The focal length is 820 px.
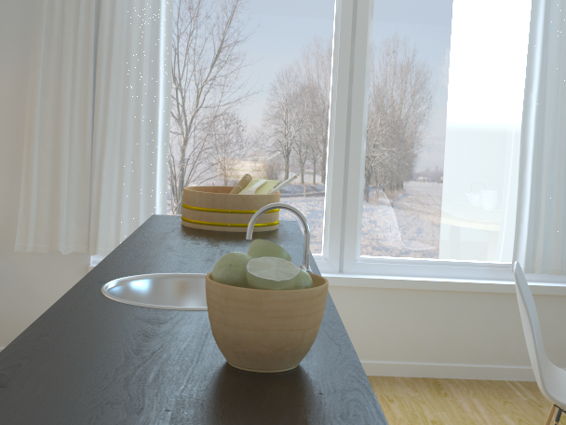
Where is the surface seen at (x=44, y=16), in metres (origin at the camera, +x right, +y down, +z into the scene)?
(-1.25, -1.02, 4.26)

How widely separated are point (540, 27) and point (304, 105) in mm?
1344

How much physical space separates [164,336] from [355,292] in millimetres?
3095

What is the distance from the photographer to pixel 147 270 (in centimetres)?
217

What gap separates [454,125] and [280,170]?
1.00 m

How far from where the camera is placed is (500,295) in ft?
15.1

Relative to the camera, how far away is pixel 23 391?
1.20 m

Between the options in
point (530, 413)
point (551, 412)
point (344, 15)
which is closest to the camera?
point (551, 412)

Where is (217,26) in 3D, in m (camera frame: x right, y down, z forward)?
(-0.36, -1.02, 4.47)

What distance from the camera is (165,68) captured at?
436 cm

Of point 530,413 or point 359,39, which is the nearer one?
point 530,413

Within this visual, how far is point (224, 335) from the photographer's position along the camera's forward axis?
133 cm

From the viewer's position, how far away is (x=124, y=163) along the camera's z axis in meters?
4.32

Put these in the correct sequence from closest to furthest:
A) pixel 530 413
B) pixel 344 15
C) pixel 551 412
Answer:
pixel 551 412, pixel 530 413, pixel 344 15

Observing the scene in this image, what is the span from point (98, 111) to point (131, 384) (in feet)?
10.6

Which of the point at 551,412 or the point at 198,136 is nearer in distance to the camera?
the point at 551,412

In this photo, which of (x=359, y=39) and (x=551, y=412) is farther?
(x=359, y=39)

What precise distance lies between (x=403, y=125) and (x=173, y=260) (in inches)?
98.4

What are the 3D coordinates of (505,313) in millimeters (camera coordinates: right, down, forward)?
(1230, 557, 4599)

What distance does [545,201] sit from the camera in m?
4.43

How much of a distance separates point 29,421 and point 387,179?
3.65 m

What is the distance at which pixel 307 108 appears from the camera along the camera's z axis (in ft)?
14.9

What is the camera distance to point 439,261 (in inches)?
183
